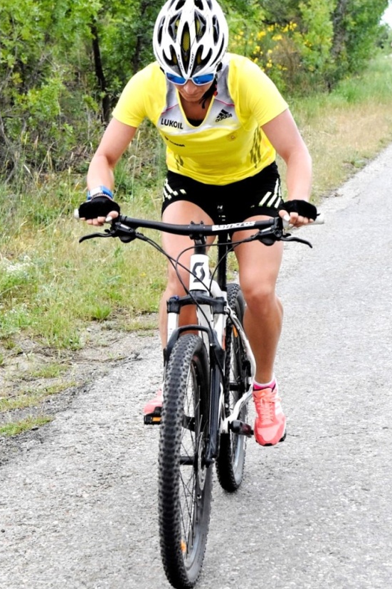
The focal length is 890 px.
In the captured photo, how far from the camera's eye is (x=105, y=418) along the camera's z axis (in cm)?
513

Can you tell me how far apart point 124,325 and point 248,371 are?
8.61 ft

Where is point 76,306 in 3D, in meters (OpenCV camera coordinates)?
(-0.93, 0.09, 6.92)

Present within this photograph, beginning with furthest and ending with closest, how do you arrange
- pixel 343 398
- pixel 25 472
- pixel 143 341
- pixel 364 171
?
pixel 364 171 → pixel 143 341 → pixel 343 398 → pixel 25 472

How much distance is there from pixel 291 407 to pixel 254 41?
42.5 ft

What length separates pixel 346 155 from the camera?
14067mm

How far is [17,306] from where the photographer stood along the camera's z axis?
6813 mm

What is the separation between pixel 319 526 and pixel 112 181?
176cm

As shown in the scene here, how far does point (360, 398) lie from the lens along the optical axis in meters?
5.29

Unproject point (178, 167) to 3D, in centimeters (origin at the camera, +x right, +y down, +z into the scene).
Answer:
(-8, -60, 421)

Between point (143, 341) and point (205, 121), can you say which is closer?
point (205, 121)

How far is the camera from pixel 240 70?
383cm

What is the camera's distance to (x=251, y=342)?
4165 millimetres

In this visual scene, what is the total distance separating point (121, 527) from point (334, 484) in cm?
105

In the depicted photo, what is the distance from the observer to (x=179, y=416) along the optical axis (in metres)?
3.11

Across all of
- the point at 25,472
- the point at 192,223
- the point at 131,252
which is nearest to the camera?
the point at 192,223

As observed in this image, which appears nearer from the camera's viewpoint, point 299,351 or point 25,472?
point 25,472

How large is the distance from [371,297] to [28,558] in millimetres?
4507

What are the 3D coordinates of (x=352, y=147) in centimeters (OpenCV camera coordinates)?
(256, -240, 1462)

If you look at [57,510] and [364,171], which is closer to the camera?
[57,510]

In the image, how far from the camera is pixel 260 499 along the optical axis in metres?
4.11

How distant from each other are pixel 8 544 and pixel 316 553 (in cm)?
129

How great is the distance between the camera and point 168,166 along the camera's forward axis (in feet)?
14.2
